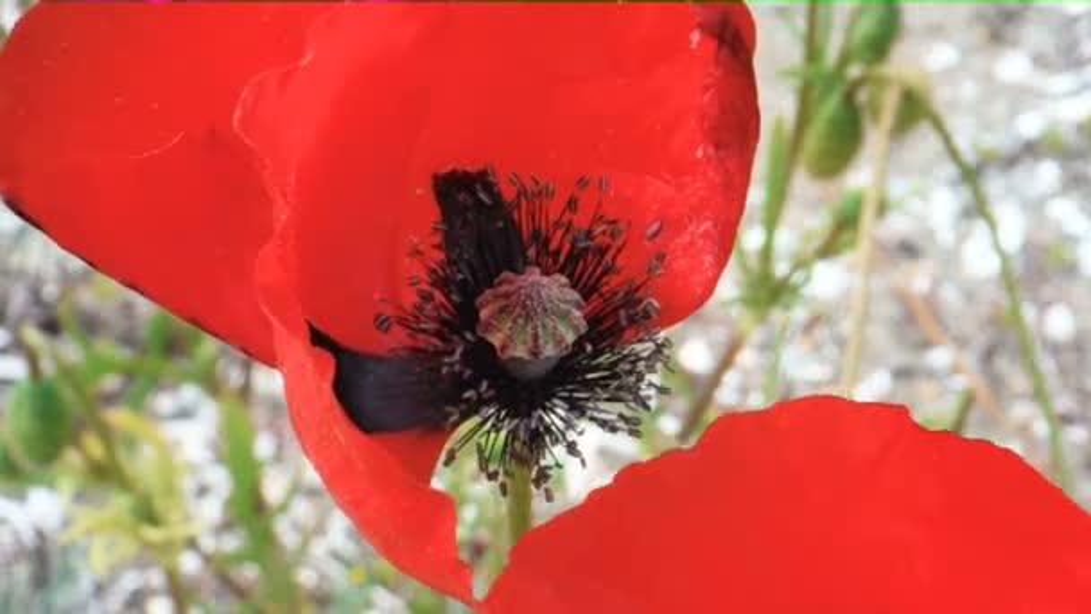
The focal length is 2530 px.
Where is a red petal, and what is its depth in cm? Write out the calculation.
Location: (356, 453)
Edges: (259, 259), (463, 600)
Size in the image = √((463 − 259)² + (600 − 259)²) = 397 px
True size ≈ 3.2 cm
Distance = focal length × true size / size in the image = 2530 × 3.2 / 397 = 20.4 cm
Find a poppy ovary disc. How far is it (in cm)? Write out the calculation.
Location: (530, 320)
Edges: (526, 379), (535, 266)
Size in the image = √((535 − 526)² + (379 − 266)²) = 113 px
True size ≈ 1.1 cm
Distance = focal length × true size / size in the image = 2530 × 1.1 / 113 = 24.6 cm
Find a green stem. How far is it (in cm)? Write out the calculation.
Location: (1012, 298)
Edges: (923, 97), (1070, 489)
Size in the image = √((1070 − 923)² + (489 − 97)²) = 419 px
True size ≈ 4.7 cm
Distance = focal length × true size / size in the image = 2530 × 4.7 / 419 = 28.4 cm
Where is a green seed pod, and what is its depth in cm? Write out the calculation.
Location: (833, 135)
Edges: (819, 176), (847, 90)
Size in the image = √((847 − 819)² + (176 − 90)²) = 90 px
True size ≈ 1.2 cm
Distance = focal length × true size / size in the image = 2530 × 1.2 / 90 = 33.7 cm
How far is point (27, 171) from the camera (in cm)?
22.5
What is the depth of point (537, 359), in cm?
25.1
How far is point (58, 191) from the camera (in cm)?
22.6
